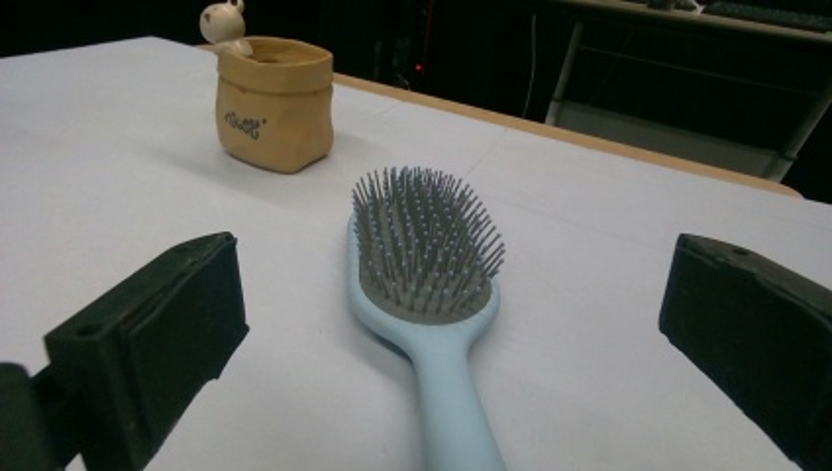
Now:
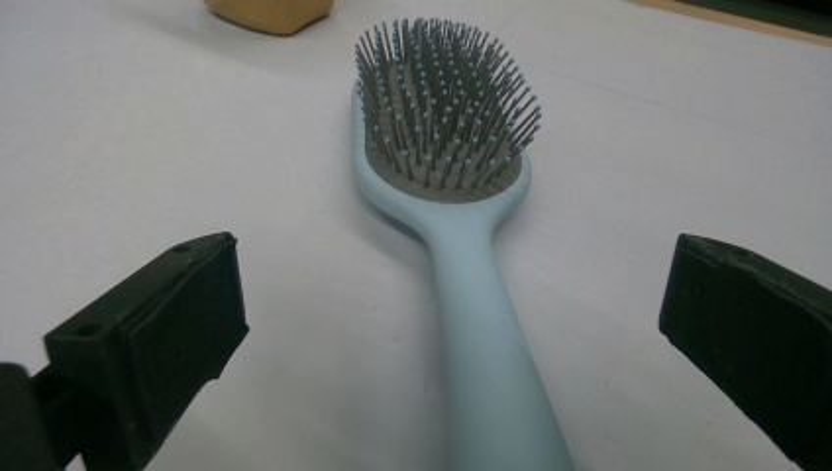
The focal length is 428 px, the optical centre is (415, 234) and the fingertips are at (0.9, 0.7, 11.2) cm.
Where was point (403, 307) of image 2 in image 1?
[391, 418]
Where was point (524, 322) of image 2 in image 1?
[498, 431]
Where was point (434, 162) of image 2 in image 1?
[418, 290]
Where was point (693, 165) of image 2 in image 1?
[640, 282]
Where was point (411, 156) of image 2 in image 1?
[398, 285]
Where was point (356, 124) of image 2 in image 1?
[351, 254]
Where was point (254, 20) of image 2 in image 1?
[263, 160]
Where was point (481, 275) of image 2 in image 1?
[458, 389]
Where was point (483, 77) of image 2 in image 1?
[457, 219]
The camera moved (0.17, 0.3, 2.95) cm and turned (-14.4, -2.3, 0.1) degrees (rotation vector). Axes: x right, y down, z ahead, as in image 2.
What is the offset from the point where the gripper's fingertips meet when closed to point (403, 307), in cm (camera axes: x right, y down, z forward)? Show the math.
In image 1: (391, 418)
Lens distortion: small
Corrected for the turn = (391, 418) rotated by (14.4, 2.3, -0.1) degrees = (410, 301)
Parallax in x = 410 - 403 = 7 px, too small to triangulate
Estimated depth ≈ 14.3 cm
Right of the camera = (x - centre x) · depth / focal length = (403 - 415) · 14.3 / 428 = -0.4 cm
Down from the camera = (y - centre y) · depth / focal length = (307 - 234) · 14.3 / 428 = 2.4 cm
Offset = (right, down, depth) - fingertips = (-0.4, 2.4, 14.3) - (0.9, 0.7, 11.2) = (-1.3, 1.7, 3.1) cm
Between the fingers? no
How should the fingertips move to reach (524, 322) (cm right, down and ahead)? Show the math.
In image 1: (498, 431)
Lens distortion: small
Corrected for the turn = (498, 431) rotated by (14.4, 2.3, -0.1) degrees = (509, 313)
Parallax in x = 509 - 524 = -15 px
Pixels from centre = 509 - 415 = 94 px
Depth = (focal length · move right - pixels from centre · move ahead) / parallax = (428 · 0.17 - 94 · 2.95) / (-15) = (72.76 - 277.3) / (-15) = -204.54 / (-15) = 13.6 cm
Right of the camera = (x - centre x) · depth / focal length = (524 - 415) · 13.6 / 428 = 3.5 cm
Down from the camera = (y - centre y) · depth / focal length = (322 - 234) · 13.6 / 428 = 2.8 cm
Offset = (right, down, depth) - fingertips = (3.5, 2.8, 13.6) - (0.9, 0.7, 11.2) = (2.6, 2.1, 2.4) cm
Between the fingers? no
